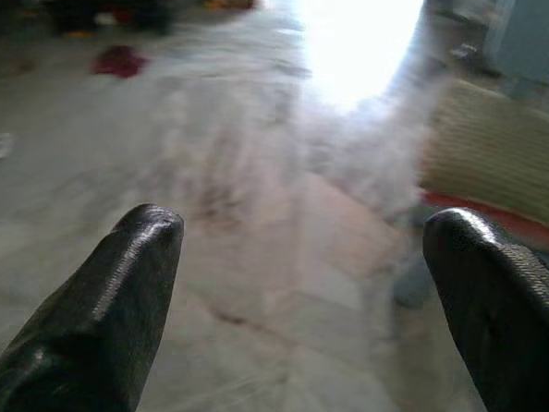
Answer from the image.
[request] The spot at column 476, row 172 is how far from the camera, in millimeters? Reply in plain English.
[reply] In this image, the depth of the spot at column 476, row 172 is roughly 611 millimeters.
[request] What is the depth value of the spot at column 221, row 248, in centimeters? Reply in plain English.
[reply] The distance from the camera to the spot at column 221, row 248 is 99.1 centimeters.
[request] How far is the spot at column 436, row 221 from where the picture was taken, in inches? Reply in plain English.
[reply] From the lens, the spot at column 436, row 221 is about 3.7 inches away.
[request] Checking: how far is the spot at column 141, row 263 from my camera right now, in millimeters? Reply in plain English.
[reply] Relative to the camera, the spot at column 141, row 263 sits at a depth of 73 millimeters.
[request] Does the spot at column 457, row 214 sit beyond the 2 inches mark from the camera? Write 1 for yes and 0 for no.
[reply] 1
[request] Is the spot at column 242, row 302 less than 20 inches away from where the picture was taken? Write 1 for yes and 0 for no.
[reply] 0
